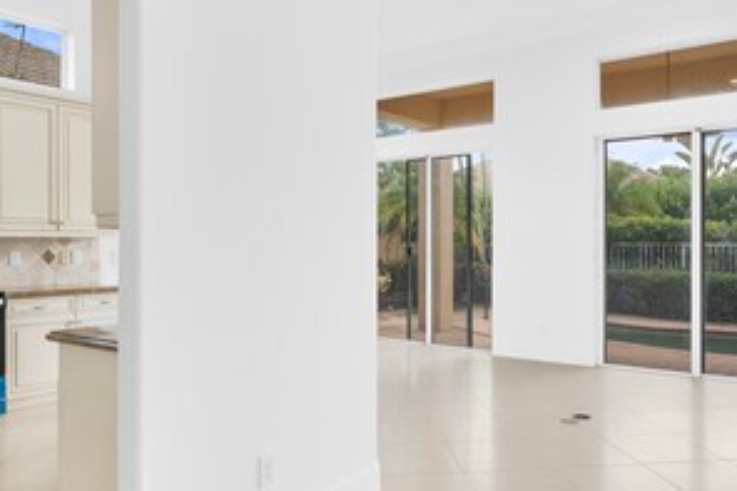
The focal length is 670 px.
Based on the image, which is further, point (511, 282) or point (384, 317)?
point (384, 317)

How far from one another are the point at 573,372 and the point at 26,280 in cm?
502

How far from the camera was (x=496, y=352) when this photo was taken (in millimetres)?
7435

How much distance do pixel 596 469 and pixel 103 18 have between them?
3.30 metres

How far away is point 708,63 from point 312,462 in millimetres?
5343

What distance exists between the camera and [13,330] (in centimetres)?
514

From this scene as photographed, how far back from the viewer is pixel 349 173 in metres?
3.14

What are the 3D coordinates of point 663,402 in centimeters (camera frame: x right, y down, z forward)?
(235, 124, 521)

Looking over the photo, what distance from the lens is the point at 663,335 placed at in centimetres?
640

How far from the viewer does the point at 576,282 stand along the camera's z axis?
6773 millimetres

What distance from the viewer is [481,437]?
4328 millimetres

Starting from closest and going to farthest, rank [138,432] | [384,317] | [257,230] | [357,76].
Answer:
1. [138,432]
2. [257,230]
3. [357,76]
4. [384,317]

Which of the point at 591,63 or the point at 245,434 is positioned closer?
the point at 245,434

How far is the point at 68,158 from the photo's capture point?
5.64 m

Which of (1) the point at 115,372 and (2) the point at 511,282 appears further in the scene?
(2) the point at 511,282

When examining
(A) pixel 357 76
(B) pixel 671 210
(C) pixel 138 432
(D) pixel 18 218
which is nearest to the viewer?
(C) pixel 138 432

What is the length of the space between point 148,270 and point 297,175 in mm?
829

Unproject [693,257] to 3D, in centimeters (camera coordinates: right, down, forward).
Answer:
(307, 12, 618)

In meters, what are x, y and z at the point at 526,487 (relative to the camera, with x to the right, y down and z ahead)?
(0.82, 1.25, 3.42)

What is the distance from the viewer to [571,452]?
400 centimetres

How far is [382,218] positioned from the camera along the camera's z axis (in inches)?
340

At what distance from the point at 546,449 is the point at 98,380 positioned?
8.82 feet

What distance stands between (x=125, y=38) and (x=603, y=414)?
412cm
